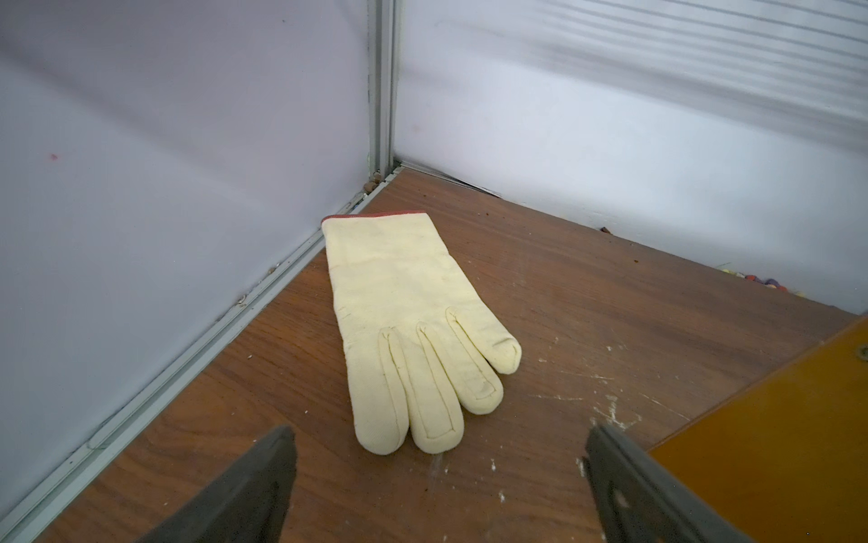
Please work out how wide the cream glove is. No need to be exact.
0.14 metres
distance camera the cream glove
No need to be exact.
0.28 metres
